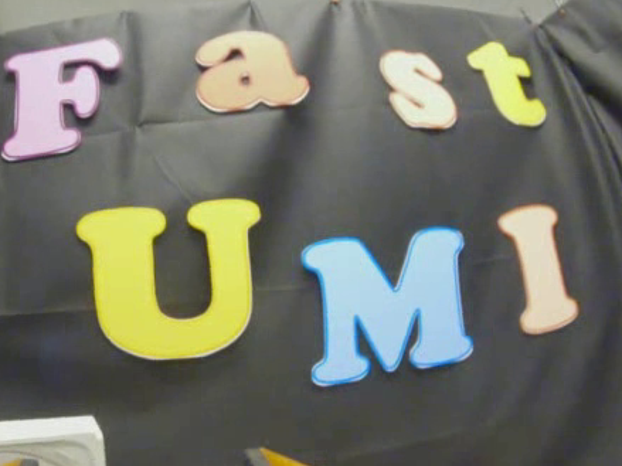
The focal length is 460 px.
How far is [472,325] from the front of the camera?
0.978 metres

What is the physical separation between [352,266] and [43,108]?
0.848 meters

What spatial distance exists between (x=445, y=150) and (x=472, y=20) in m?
0.637

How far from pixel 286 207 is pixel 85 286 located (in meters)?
0.463

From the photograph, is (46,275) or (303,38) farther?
(303,38)

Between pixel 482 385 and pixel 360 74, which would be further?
pixel 360 74

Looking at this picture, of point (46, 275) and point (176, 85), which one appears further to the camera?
point (176, 85)

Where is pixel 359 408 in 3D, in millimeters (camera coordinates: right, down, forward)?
(124, 399, 882)

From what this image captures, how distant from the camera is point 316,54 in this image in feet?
3.627

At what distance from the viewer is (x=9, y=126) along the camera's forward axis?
2.974ft

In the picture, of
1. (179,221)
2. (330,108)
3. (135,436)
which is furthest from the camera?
(330,108)

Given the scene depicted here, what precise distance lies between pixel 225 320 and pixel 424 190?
56.1cm

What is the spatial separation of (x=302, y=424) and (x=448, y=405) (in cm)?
33.9

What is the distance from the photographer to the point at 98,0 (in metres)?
2.435

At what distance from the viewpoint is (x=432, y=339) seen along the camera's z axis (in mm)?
948

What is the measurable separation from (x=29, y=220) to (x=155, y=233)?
29.4 centimetres

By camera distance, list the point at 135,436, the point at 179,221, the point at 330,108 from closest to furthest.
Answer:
the point at 135,436
the point at 179,221
the point at 330,108

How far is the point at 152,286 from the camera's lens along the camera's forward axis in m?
0.849

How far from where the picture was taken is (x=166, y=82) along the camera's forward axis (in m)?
1.024

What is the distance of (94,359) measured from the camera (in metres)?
0.790

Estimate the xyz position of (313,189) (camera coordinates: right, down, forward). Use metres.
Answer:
(0.009, -0.106, 0.986)

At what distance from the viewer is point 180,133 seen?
3.212ft

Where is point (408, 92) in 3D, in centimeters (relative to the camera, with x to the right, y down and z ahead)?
(27.9, -40.0, 111.8)
